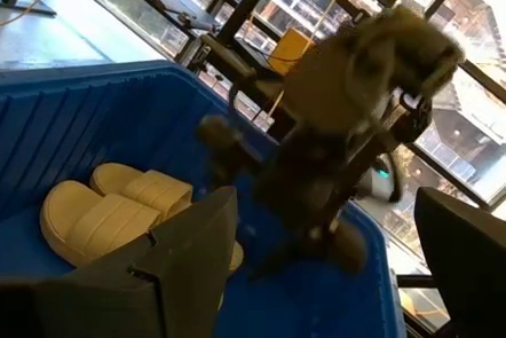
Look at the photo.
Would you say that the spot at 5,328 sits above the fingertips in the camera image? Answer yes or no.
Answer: No
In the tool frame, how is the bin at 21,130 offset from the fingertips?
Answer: 24.7 centimetres left, 5.1 centimetres down and 21.0 centimetres forward
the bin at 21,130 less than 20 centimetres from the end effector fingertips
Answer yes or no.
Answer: No
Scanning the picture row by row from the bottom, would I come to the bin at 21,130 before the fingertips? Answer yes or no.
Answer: No
